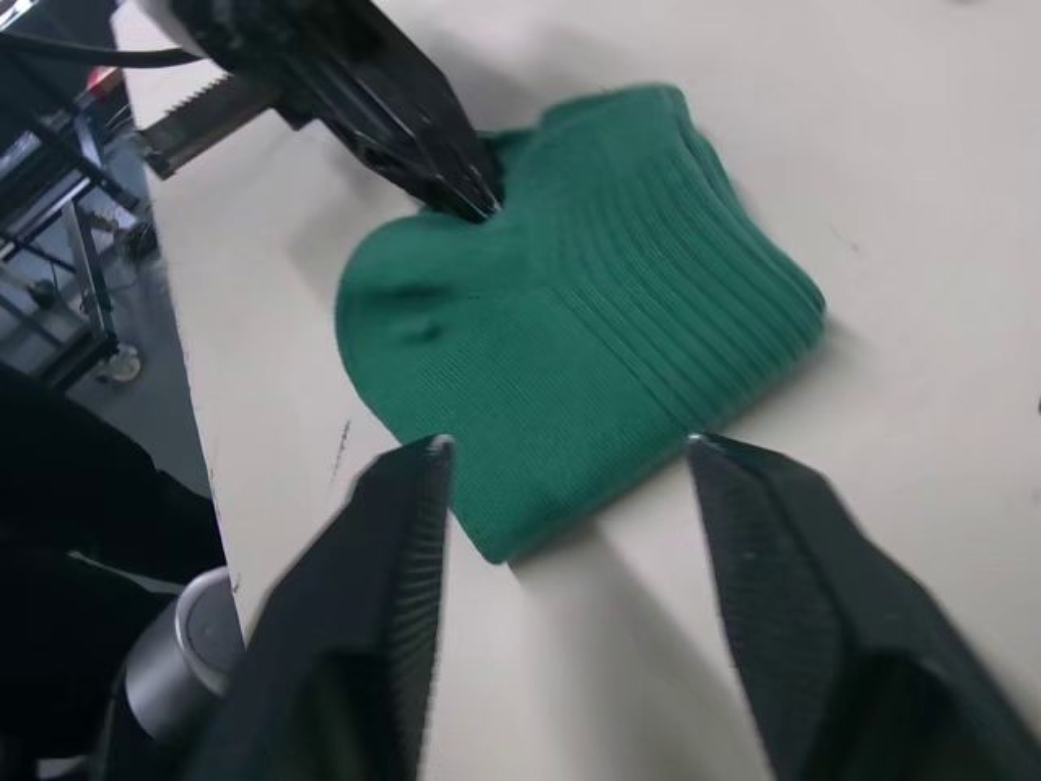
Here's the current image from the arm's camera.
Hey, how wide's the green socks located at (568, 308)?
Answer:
9.7 cm.
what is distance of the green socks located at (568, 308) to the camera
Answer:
15.0 cm.
